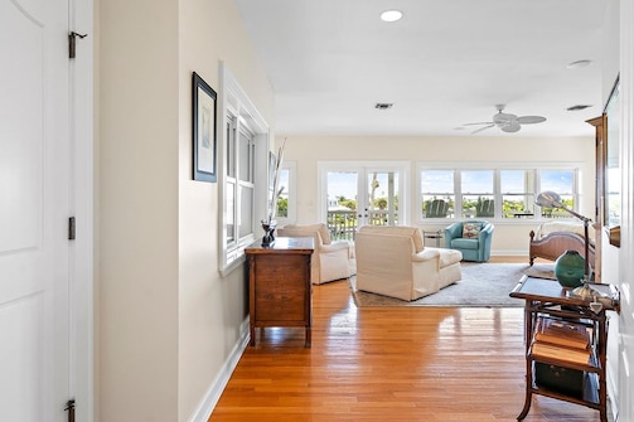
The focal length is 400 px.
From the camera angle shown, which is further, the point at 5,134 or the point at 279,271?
the point at 279,271

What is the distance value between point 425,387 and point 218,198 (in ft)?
5.83

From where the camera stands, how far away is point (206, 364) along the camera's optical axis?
2222mm

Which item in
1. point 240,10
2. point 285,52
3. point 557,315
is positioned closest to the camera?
point 557,315

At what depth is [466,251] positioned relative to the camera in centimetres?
762

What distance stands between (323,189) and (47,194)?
7.17 meters

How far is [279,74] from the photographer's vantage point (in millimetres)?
4429

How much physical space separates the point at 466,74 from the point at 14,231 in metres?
4.39

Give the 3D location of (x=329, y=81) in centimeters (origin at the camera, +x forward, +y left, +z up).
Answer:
(468, -15, 154)

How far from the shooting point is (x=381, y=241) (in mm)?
4829

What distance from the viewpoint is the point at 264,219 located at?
429cm

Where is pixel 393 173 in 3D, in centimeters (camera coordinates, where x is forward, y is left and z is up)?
(862, -169, 83)

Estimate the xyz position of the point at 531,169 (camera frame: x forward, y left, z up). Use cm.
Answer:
(859, -473, 92)

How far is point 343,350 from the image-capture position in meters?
3.15

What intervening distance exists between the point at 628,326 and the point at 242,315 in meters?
2.82

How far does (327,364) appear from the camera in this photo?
2.88 meters

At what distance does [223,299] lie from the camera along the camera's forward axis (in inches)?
104

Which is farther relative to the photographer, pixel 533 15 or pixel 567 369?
pixel 533 15

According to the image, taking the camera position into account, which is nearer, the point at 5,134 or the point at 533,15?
the point at 5,134

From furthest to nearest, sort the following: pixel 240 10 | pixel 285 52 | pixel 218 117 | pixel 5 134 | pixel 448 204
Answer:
pixel 448 204
pixel 285 52
pixel 240 10
pixel 218 117
pixel 5 134

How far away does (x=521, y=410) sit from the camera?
7.40ft

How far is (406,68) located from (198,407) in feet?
12.1

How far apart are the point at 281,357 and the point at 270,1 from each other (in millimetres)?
2613
